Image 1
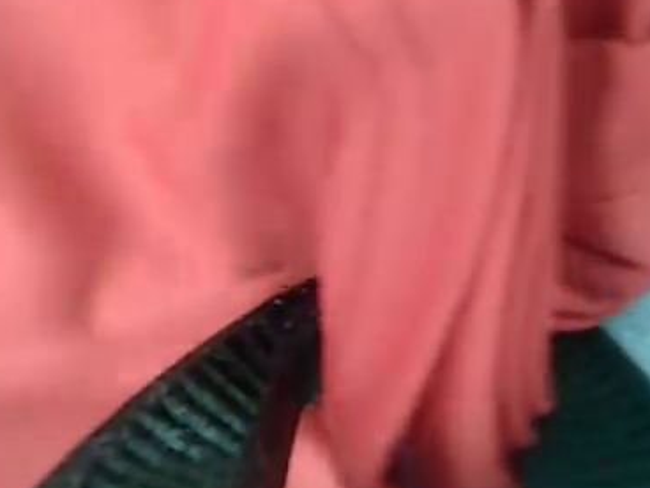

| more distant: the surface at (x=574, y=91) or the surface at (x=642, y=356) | surface at (x=642, y=356) |
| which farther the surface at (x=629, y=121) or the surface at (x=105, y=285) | surface at (x=105, y=285) |
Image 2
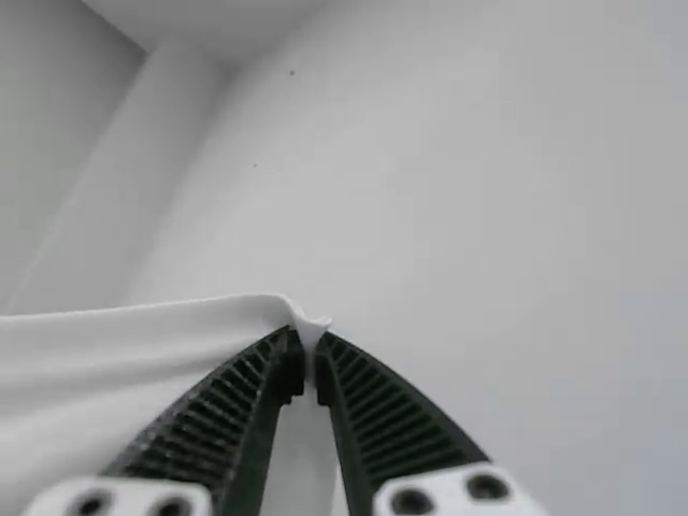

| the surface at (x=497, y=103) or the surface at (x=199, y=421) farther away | surface at (x=497, y=103) |
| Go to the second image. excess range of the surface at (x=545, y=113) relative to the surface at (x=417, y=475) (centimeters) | 16.5 |
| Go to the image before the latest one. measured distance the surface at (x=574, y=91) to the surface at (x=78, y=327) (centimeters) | 8.1 |
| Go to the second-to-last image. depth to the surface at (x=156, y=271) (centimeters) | 12.3 |
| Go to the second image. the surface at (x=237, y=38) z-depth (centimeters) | 60.7 |
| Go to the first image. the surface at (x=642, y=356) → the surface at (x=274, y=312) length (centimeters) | 5.7 |
